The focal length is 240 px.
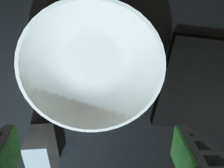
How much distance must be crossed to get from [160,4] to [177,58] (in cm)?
4.8

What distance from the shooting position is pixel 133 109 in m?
0.220

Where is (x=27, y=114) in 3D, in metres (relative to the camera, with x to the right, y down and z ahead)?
(-0.087, 0.032, 0.247)

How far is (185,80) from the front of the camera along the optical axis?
226 millimetres

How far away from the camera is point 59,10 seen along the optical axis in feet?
0.578

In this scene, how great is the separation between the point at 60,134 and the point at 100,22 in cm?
13.0

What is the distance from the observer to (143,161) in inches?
11.26

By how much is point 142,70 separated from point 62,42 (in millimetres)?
74

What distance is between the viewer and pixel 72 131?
0.260 meters

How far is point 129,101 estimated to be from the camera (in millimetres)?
224

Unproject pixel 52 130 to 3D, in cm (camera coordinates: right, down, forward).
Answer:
(-6.1, 4.8, 24.8)

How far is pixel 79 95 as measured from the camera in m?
0.231

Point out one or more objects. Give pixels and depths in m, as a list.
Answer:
- block [40, 155]: 0.225 m
- bowl [90, 63]: 0.218 m

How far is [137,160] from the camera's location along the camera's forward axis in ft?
0.933
